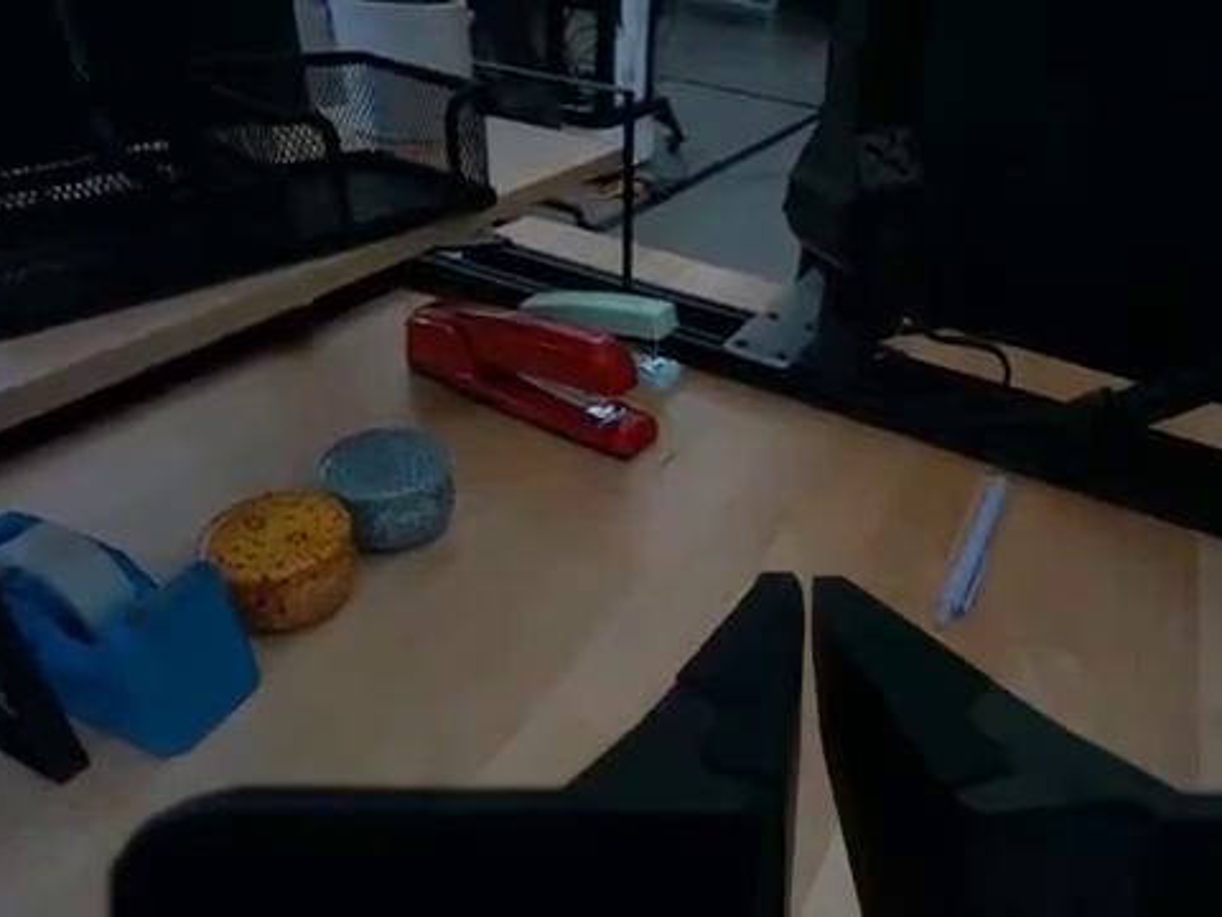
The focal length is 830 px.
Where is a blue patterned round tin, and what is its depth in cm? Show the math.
Position in the image: (383, 469)
Edge pixels: (345, 503), (449, 468)
Size in pixels = √((449 - 345)² + (503 - 468)²) = 110 px
Actual size ≈ 5.0 cm
Depth = focal length × actual size / size in pixels = 830 × 5.0 / 110 = 37.7 cm
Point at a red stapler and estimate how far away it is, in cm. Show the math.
Position in the image: (548, 370)
Edge pixels: (517, 414), (554, 324)
Size in pixels = √((554 - 517)² + (414 - 324)²) = 97 px
Actual size ≈ 6.3 cm
Depth = focal length × actual size / size in pixels = 830 × 6.3 / 97 = 53.9 cm
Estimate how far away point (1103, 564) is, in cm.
46.1
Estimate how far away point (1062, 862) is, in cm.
4.4
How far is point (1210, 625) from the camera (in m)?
0.427
